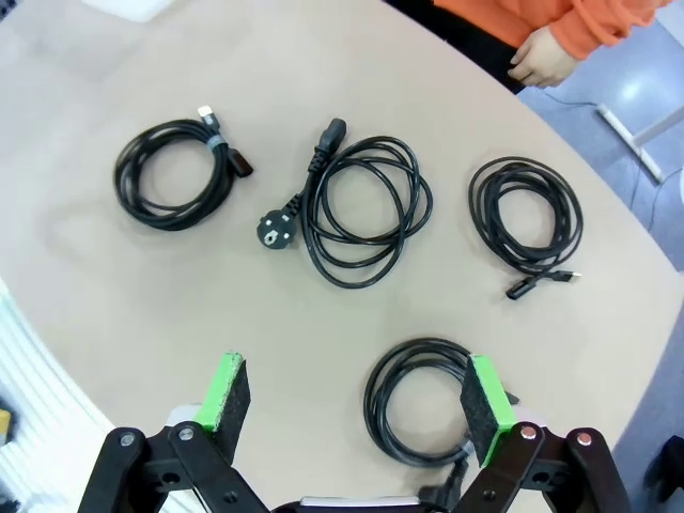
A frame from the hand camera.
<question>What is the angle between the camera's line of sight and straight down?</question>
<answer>Approximately 11°.</answer>
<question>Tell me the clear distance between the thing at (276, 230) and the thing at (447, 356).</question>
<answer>Approximately 6.3 centimetres.</answer>
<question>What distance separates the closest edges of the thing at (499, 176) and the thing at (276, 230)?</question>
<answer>Approximately 4.5 centimetres.</answer>
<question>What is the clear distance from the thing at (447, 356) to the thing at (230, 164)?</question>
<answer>Approximately 21.3 centimetres.</answer>
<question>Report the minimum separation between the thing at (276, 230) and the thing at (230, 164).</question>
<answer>Approximately 4.6 centimetres.</answer>
